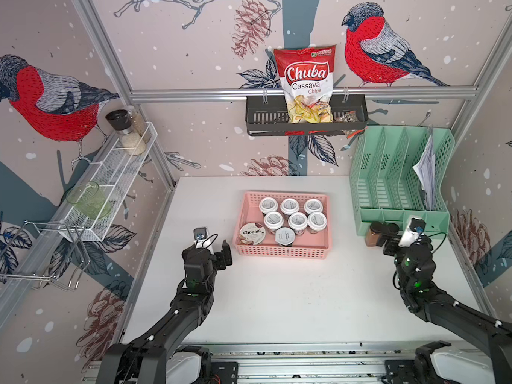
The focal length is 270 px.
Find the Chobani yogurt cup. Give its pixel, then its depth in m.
(252, 233), 0.993 m
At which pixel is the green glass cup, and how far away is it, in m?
(88, 196), 0.703 m
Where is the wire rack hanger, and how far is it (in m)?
(56, 254), 0.685 m
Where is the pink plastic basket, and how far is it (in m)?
(272, 224), 0.997 m
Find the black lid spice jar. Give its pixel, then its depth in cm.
(120, 119), 79.6 cm
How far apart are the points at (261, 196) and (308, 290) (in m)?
0.406
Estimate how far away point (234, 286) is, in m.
0.914
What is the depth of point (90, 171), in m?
0.766
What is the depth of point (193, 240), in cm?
74.9
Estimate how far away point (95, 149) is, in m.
0.825
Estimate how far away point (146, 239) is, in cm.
110.8
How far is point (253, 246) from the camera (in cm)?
95.1
